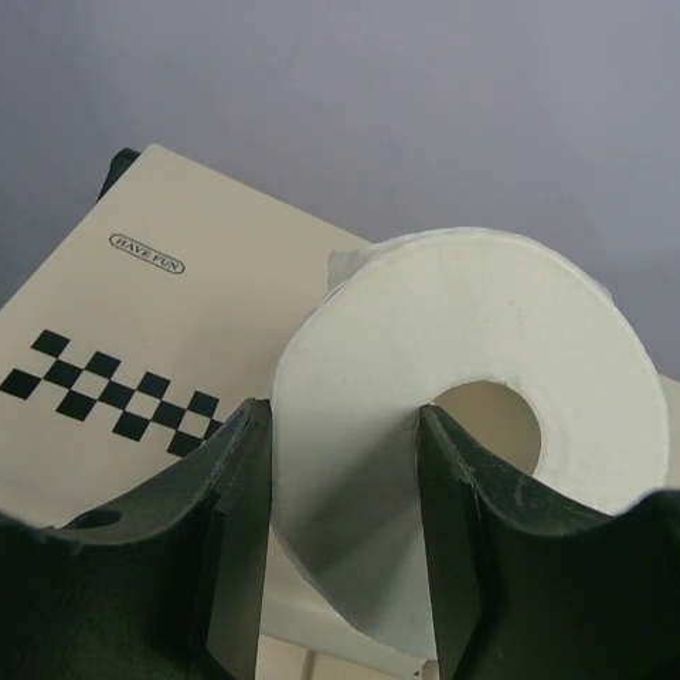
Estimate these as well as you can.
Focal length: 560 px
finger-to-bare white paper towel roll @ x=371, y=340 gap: 2.3 cm
